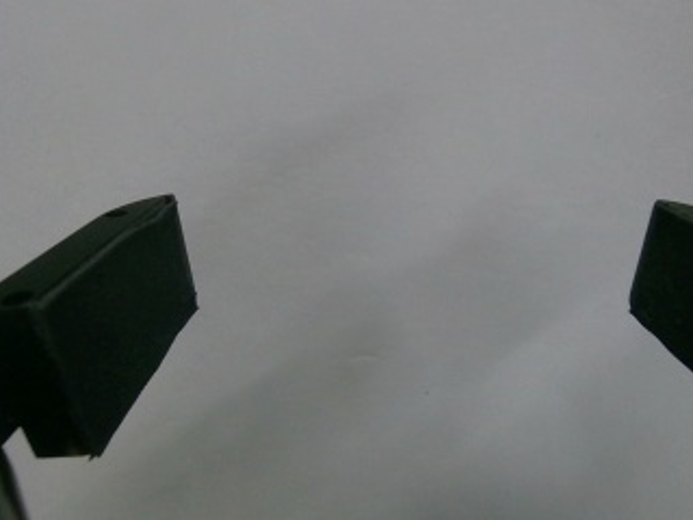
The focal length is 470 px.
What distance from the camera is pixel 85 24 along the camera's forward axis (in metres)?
0.208

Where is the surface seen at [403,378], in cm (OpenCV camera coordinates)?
(1.8, 3.7, 14.5)

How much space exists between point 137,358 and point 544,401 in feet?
0.386

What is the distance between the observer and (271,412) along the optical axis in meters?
0.143

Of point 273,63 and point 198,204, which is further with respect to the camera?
point 273,63

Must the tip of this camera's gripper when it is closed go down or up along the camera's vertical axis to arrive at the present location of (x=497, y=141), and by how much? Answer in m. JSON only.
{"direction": "up", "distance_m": 0.042}

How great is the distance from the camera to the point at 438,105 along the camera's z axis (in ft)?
0.615

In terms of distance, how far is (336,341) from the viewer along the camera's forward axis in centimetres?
15.1

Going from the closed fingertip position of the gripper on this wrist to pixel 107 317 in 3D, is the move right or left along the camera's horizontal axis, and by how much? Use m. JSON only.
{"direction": "left", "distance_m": 0.047}

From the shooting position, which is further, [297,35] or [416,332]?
[297,35]

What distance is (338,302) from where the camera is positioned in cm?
15.6

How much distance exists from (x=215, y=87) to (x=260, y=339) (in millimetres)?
106

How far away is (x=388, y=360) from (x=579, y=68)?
151mm

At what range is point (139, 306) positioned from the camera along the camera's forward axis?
0.076 m

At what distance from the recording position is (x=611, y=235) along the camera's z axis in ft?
0.532

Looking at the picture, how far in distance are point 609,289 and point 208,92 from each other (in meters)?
0.169

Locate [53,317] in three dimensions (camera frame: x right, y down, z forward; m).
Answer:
(-0.035, 0.007, 0.060)

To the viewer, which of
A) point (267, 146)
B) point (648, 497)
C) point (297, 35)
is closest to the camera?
point (648, 497)

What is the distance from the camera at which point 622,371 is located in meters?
0.143

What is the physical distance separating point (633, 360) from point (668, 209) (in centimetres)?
8.5

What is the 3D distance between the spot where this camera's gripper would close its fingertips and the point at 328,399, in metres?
0.063

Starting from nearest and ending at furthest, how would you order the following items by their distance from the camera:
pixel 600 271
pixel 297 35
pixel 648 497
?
pixel 648 497 < pixel 600 271 < pixel 297 35

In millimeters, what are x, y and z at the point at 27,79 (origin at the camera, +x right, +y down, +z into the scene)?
(-126, -72, 197)

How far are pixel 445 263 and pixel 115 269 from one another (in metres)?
0.112

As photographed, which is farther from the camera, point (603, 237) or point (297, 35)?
point (297, 35)

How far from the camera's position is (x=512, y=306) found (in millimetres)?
153

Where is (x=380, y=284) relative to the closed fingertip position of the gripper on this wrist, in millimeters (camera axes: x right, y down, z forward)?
(-2, 13, 51)
